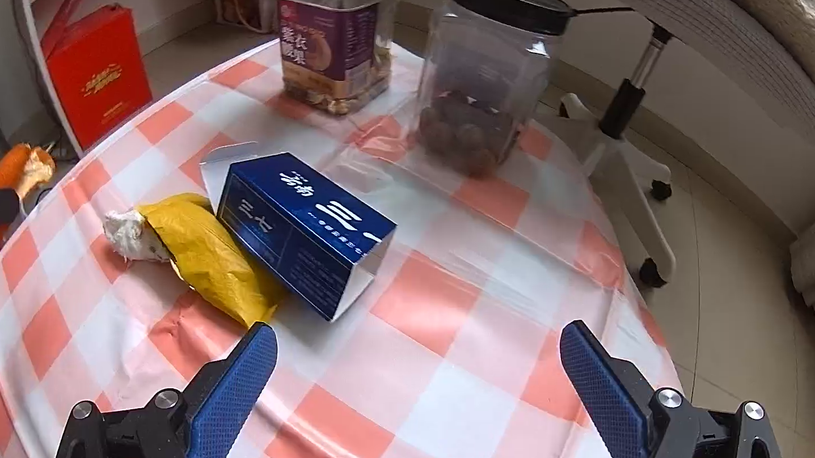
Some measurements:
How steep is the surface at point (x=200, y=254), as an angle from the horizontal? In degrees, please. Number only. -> 14
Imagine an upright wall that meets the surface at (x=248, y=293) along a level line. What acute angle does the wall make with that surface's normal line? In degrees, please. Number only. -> 31
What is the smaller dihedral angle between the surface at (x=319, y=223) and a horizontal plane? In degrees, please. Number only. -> 26
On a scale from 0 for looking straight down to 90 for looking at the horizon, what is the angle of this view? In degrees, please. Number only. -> 36
